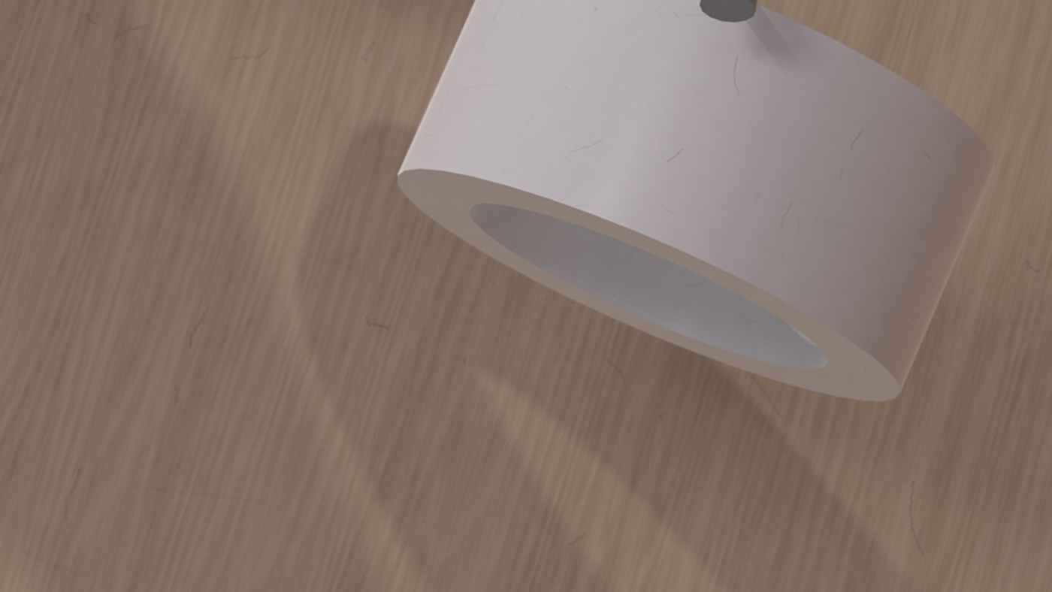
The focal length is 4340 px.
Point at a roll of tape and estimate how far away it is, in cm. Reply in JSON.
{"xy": [705, 181], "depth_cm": 79.6}
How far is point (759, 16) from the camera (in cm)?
80.1
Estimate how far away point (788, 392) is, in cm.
97.2
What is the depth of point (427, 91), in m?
0.997
